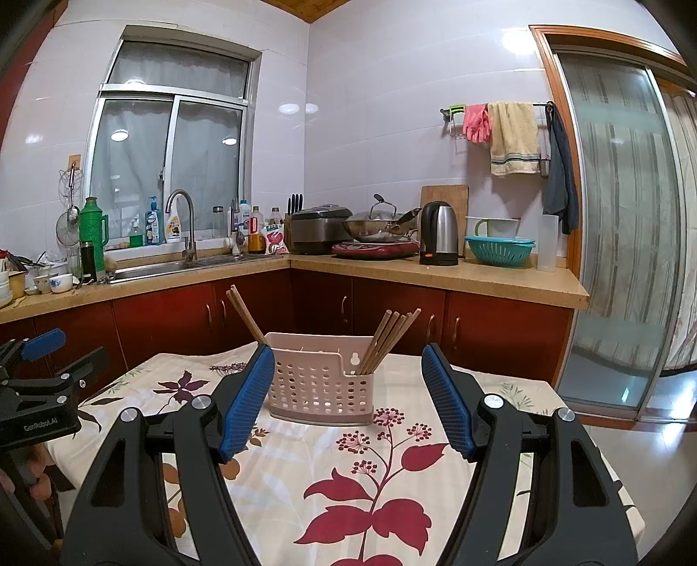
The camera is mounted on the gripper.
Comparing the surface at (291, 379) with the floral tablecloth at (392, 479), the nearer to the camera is the floral tablecloth at (392, 479).
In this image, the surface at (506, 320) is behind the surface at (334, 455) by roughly 29.6 cm.
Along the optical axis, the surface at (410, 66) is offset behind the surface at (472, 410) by 111.0 cm.
